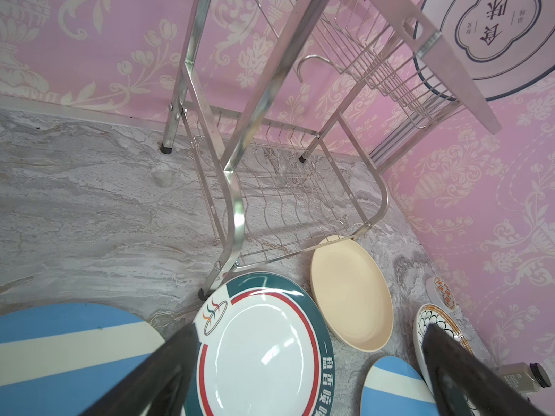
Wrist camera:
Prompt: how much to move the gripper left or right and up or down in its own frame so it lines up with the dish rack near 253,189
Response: Go 10.4 centimetres left and 9.2 centimetres down.

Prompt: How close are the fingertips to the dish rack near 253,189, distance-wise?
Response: About 38.2 centimetres.

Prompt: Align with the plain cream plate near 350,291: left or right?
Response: right

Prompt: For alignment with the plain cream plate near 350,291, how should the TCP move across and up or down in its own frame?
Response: Go 8.4 centimetres right and 26.1 centimetres down.

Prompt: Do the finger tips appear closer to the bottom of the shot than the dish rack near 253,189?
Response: Yep.

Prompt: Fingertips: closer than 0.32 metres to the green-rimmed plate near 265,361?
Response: Yep

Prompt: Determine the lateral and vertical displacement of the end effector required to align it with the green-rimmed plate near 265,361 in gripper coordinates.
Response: It's 5.5 centimetres left and 21.5 centimetres down.

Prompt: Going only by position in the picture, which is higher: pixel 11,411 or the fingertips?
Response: The fingertips are higher in the picture.

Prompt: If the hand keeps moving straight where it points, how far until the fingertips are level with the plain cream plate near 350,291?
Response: 27.7 centimetres from the fingertips.

